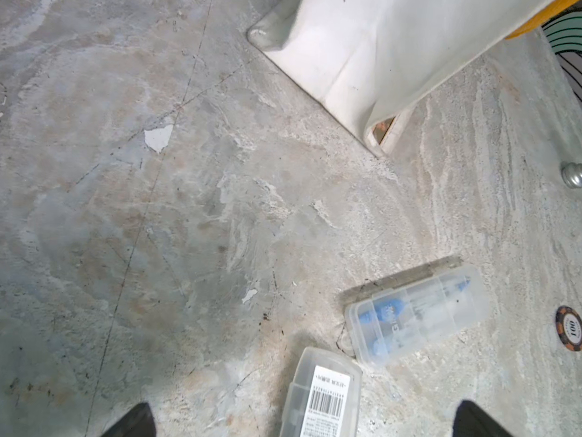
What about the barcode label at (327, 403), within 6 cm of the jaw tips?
Nope
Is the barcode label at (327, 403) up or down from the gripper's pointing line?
Down
